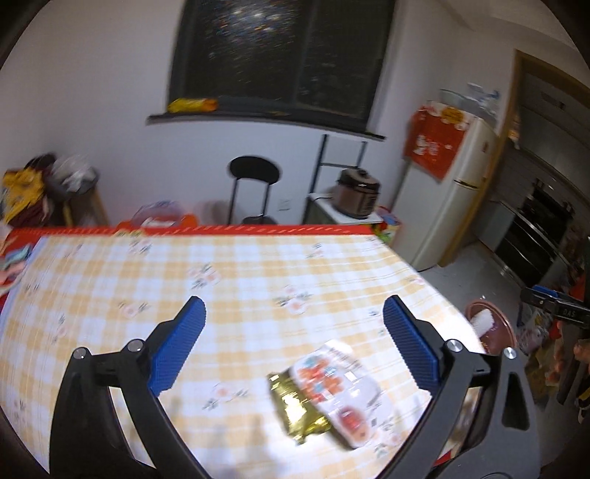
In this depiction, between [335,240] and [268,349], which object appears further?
[335,240]

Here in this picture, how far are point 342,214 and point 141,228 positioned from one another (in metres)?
1.131

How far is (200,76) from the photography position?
0.929 m

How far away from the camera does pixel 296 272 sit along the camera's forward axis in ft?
1.571

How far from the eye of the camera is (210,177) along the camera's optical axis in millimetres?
1215

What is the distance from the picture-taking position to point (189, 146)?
105.4 cm

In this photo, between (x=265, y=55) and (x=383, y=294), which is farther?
(x=265, y=55)

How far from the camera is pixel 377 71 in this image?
1303 mm

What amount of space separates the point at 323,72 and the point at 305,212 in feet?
3.370

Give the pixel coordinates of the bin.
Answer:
(505,323)

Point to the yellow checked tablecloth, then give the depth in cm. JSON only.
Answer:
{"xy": [239, 280], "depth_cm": 42.9}

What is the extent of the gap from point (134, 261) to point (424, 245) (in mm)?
1794

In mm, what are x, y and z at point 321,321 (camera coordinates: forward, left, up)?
(385, -47, -153)

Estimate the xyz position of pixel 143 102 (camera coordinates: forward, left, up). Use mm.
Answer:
(797, 757, 665)

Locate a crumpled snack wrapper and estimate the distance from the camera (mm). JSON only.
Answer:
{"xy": [332, 394], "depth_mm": 252}

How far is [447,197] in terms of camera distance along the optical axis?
4.391ft

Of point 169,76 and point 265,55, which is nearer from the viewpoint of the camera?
point 169,76

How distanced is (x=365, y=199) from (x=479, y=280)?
1.830 m

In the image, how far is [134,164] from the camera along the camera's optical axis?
957 millimetres

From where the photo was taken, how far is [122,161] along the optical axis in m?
0.912
